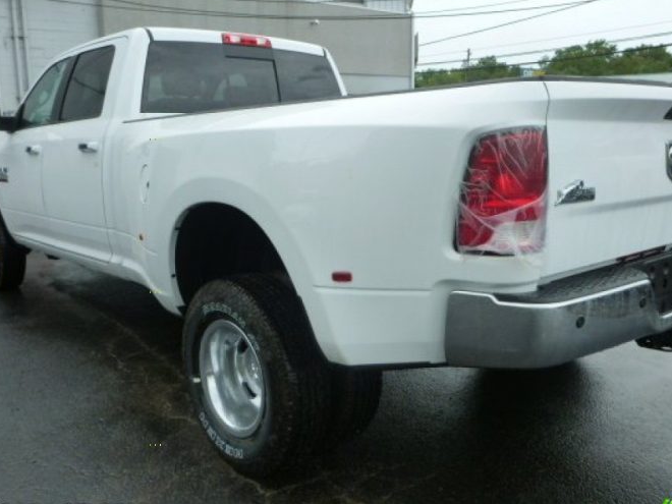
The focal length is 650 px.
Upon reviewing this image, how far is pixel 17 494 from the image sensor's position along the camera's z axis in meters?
2.70

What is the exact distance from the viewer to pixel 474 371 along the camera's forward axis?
402 cm

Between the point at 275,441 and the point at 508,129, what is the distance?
1.44m

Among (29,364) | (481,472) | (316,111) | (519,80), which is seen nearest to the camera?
(519,80)

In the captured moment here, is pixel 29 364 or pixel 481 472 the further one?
pixel 29 364

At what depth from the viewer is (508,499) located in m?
2.62

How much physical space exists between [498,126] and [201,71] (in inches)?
101

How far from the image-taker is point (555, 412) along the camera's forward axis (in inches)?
133

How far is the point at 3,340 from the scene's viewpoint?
461cm

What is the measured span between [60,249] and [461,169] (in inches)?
134

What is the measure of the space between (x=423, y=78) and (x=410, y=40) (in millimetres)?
20197

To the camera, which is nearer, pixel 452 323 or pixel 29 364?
pixel 452 323

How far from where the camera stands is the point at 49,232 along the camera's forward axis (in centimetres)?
461

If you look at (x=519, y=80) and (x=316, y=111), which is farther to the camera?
(x=316, y=111)

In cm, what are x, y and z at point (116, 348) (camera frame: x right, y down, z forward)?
(-148, 65, 443)

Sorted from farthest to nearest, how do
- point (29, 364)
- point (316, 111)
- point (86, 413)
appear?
point (29, 364)
point (86, 413)
point (316, 111)

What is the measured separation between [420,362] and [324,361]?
0.46 metres

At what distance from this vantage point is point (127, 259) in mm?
3643

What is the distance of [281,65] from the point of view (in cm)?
440

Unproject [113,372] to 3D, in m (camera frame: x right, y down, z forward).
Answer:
(-1.35, 0.73, 4.00)

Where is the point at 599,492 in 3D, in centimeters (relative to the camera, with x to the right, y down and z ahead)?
(108, 99, 266)

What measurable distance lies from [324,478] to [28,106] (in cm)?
389

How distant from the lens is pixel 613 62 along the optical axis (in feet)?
188
